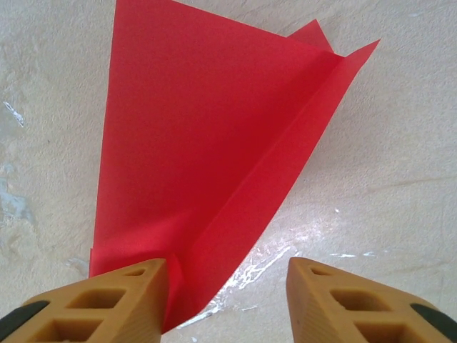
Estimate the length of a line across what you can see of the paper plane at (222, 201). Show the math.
Physical size: about 11.7 cm
Edges: (208, 303), (247, 25)
Size in pixels = sqrt((247 - 208)^2 + (303 - 25)^2) = 281 px
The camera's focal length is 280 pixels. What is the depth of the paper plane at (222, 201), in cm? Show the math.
Distance from the camera = focal length * physical size / size in pixels = 280 * 11.7 / 281 = 11.7 cm
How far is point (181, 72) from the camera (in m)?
0.115
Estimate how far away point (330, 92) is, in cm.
11.7
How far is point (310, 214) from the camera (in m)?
0.130
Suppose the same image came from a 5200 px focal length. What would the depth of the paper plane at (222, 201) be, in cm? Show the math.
Distance from the camera = focal length * physical size / size in pixels = 5200 * 11.7 / 281 = 216.5 cm
